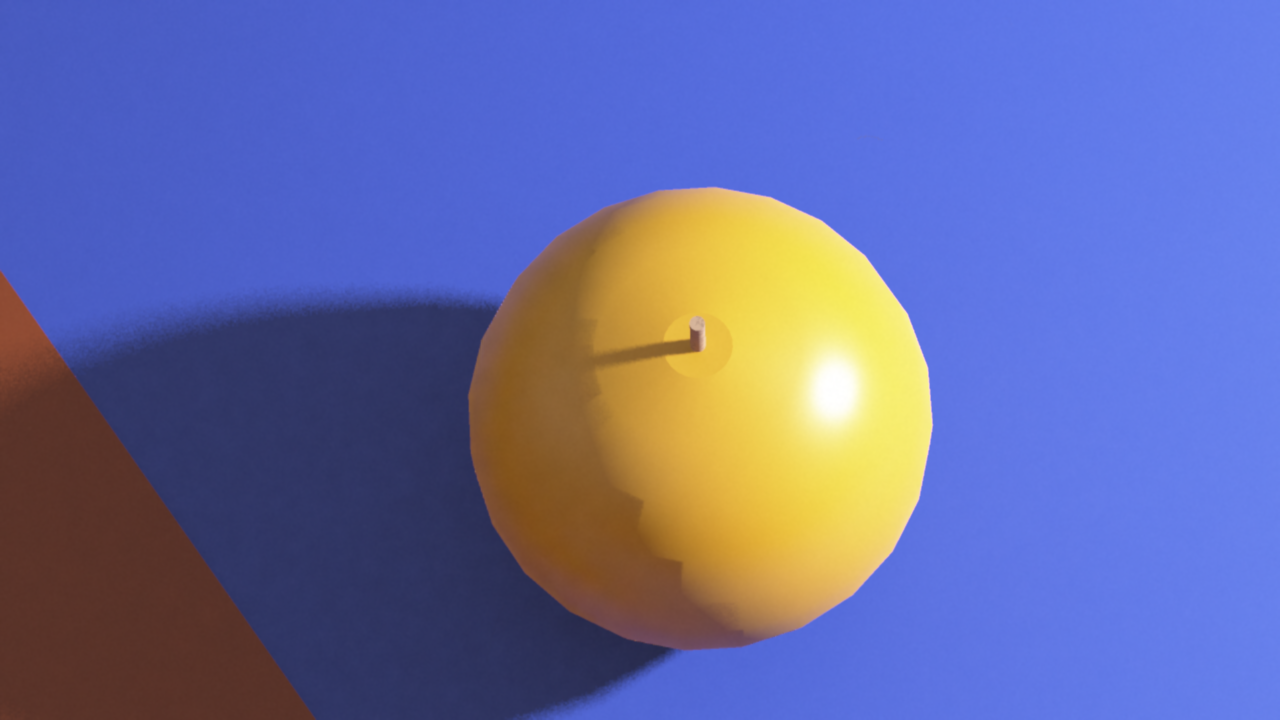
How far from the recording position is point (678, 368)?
61.9 cm

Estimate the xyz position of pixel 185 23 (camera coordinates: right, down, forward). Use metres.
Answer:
(-0.088, -0.065, 0.725)

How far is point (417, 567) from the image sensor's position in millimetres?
686

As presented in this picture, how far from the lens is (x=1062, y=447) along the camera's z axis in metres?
0.691

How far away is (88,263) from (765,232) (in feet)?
0.477

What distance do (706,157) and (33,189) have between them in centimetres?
12.8

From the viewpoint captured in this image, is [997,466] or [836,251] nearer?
[836,251]

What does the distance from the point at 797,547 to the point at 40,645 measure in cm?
14.8

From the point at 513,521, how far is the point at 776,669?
6.7cm

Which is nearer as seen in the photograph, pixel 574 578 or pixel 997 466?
pixel 574 578

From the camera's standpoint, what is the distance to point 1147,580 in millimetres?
682

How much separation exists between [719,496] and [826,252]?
0.161 ft

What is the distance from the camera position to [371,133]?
0.716 m

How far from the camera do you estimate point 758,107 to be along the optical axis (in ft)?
2.350

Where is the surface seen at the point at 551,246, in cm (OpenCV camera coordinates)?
(-1.5, -2.0, 64.9)

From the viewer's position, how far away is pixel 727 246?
63.1 cm

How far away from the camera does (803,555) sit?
627 mm

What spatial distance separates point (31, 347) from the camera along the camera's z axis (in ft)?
2.305

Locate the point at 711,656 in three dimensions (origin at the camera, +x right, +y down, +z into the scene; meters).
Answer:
(0.013, 0.054, 0.679)

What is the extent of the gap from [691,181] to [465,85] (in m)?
0.048

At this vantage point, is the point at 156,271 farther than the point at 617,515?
Yes
